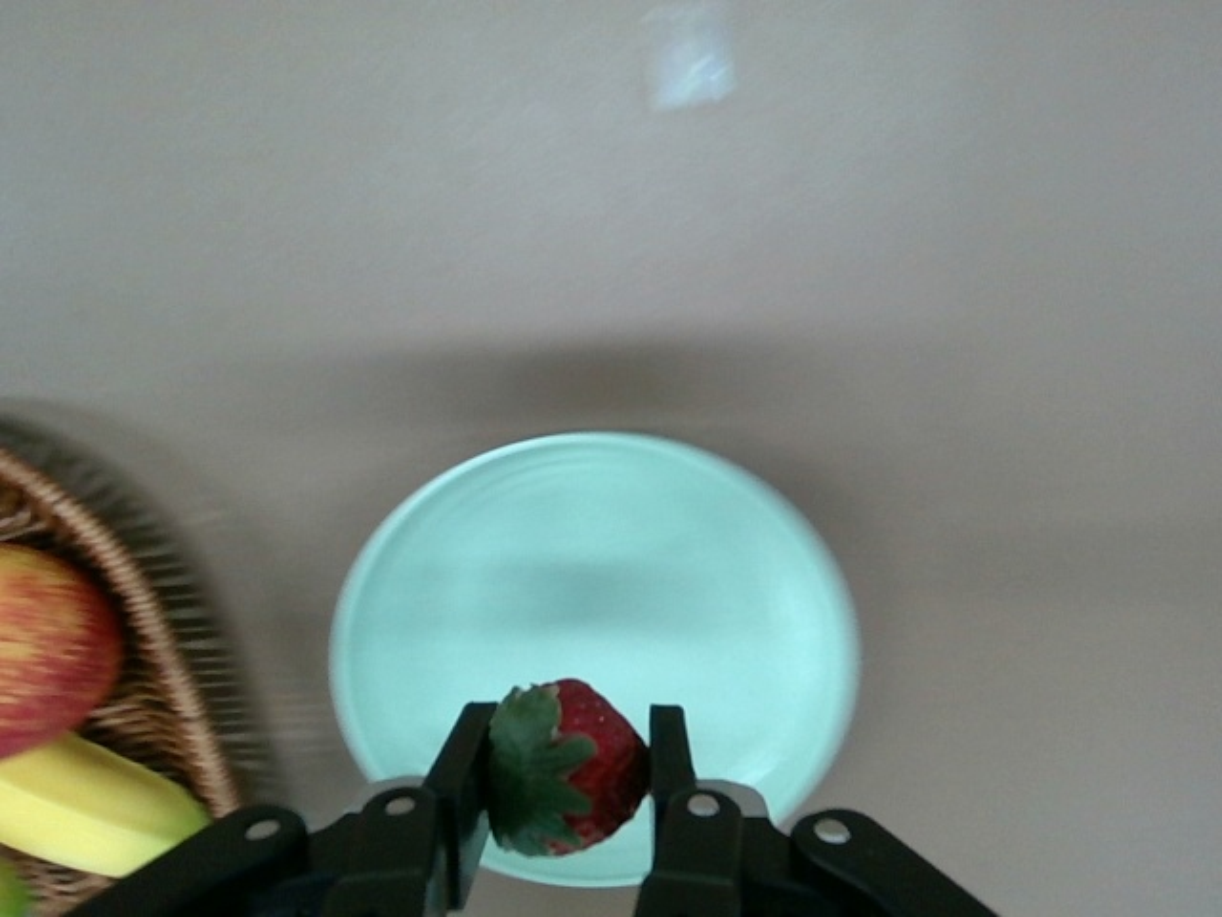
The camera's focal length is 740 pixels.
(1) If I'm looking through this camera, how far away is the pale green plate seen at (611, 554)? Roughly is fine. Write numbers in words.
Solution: Twenty-nine centimetres
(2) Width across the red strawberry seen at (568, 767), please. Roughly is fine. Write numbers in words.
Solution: Three centimetres
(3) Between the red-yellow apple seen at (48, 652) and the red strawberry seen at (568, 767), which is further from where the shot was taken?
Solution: The red-yellow apple
